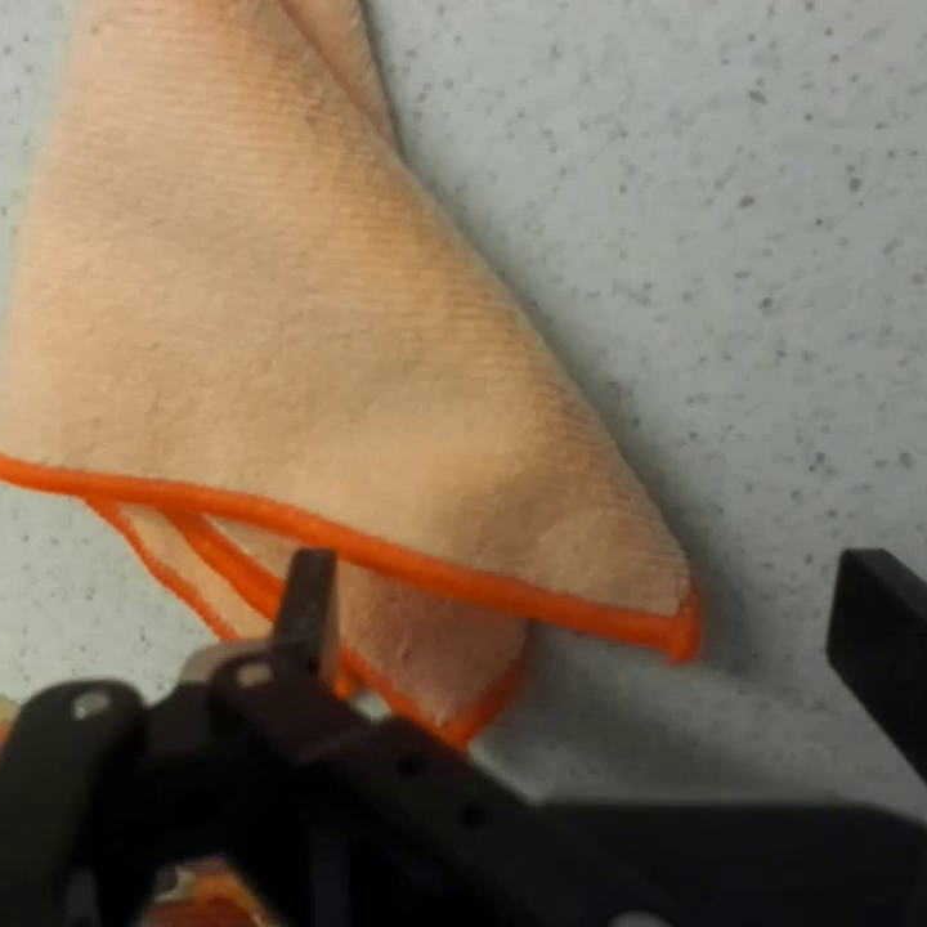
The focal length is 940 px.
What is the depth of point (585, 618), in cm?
16.7
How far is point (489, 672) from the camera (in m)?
0.195
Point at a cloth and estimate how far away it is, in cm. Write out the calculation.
Position in the image: (285, 384)
Endpoints: (67, 64), (466, 739)
Size in pixels = √((466 - 67)² + (739 - 64)²) = 784 px
True size ≈ 15.0 cm
Depth = focal length × true size / size in pixels = 940 × 15.0 / 784 = 18.0 cm
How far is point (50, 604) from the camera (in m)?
0.246
